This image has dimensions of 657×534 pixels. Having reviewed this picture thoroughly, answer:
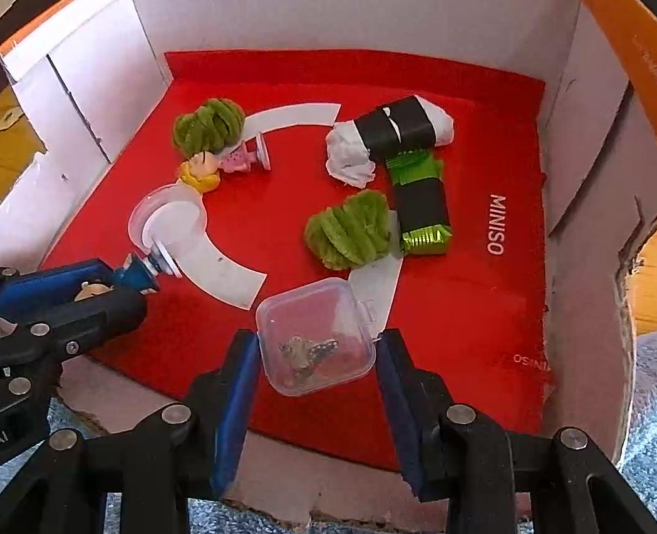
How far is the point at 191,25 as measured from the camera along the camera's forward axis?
0.681ft

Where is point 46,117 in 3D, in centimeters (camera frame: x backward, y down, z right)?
(-16.6, -8.3, -16.2)

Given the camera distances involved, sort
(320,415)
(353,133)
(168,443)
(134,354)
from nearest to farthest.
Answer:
1. (168,443)
2. (320,415)
3. (134,354)
4. (353,133)

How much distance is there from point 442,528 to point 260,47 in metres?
0.254

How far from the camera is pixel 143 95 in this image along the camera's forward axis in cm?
23.3

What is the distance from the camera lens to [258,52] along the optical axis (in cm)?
21.5

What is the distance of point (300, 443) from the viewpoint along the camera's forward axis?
12.4 cm

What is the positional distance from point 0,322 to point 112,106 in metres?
0.158

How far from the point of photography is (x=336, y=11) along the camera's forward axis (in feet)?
0.597

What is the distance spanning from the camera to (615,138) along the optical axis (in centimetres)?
10.4

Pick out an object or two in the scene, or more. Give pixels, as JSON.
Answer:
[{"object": "small clear plastic case", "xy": [315, 337]}, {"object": "black band", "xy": [422, 206]}]

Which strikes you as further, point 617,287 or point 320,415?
point 320,415

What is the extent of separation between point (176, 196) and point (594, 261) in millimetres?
193

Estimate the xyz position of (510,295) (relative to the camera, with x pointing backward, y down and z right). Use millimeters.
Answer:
(-146, 12, 75)

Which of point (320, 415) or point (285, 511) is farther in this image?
point (320, 415)

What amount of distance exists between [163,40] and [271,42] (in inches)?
3.33

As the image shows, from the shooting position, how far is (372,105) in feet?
0.697

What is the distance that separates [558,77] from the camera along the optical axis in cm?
16.5
